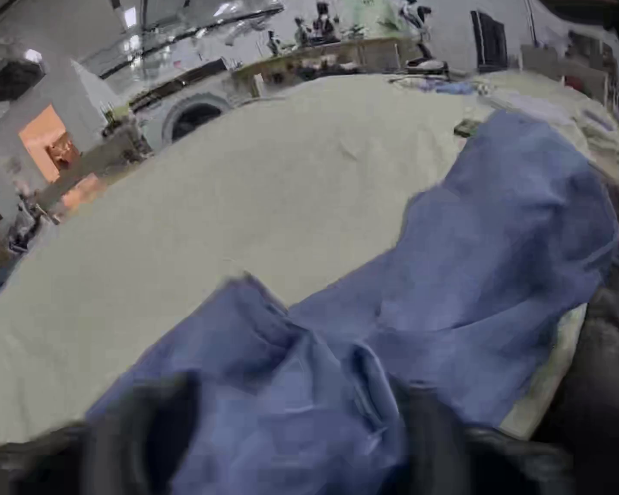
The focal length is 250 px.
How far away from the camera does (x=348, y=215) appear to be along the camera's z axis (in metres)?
0.232

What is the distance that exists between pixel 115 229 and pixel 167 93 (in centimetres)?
108.6

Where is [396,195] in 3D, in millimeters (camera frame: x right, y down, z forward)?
(89, -53, 241)

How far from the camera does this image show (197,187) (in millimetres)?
367

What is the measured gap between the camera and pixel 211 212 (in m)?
0.292

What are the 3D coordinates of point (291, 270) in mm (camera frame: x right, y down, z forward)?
(-14, 18, 196)

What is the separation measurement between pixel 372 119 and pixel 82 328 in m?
0.552

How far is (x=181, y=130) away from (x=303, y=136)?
1.116 metres

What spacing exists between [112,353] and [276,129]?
49.7 cm

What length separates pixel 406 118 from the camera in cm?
40.0

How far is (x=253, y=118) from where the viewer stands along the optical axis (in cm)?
64.3

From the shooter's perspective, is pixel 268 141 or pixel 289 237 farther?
pixel 268 141

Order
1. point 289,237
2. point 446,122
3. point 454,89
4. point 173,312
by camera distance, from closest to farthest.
1. point 173,312
2. point 289,237
3. point 446,122
4. point 454,89

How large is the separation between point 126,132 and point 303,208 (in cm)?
140.2

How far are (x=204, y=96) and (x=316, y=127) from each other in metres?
1.075

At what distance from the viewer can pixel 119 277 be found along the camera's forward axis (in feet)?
0.785

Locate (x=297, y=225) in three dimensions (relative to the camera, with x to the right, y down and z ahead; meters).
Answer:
(-0.011, -0.021, 0.236)

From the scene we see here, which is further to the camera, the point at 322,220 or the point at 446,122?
the point at 446,122

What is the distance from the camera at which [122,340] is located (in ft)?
0.555

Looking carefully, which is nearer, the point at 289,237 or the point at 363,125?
the point at 289,237

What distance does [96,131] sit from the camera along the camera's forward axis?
12.189 feet

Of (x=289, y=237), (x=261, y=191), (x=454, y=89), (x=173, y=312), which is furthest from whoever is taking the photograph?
(x=454, y=89)

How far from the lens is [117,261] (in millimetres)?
268
